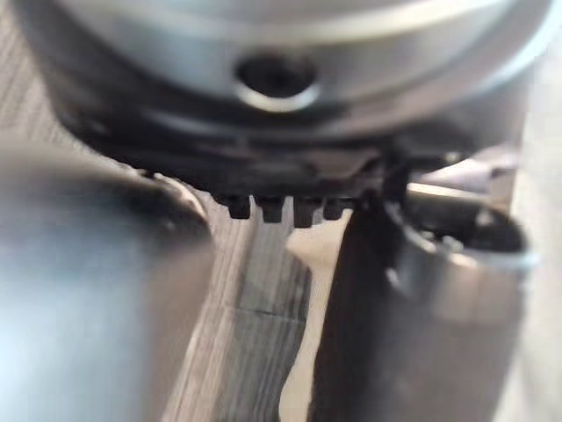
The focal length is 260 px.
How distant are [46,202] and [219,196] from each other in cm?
4.2

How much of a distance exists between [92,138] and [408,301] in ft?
0.255

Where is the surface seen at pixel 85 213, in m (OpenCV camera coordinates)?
(-0.050, -0.003, 0.063)

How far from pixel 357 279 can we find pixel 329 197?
0.093 feet

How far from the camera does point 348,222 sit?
0.232ft

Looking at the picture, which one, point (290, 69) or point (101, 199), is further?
point (101, 199)

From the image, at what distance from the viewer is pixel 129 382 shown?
65 mm

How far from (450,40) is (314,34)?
21 millimetres

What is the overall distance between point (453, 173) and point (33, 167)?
112 mm

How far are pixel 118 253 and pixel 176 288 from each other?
0.021 metres

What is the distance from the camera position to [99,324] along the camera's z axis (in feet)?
0.192

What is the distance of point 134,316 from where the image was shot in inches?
2.55

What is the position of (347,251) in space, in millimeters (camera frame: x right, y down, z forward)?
(14, 7, 66)

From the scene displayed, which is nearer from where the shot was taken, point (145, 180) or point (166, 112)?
point (166, 112)

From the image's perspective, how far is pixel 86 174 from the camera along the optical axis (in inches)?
2.84

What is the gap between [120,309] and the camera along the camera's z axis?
0.062m

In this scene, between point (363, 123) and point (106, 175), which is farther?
point (106, 175)

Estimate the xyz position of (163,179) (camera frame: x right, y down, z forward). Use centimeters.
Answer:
(-4.2, -1.5, 8.6)

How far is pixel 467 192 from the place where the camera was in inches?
2.29

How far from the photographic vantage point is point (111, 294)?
0.201ft

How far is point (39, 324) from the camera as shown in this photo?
5.0 cm
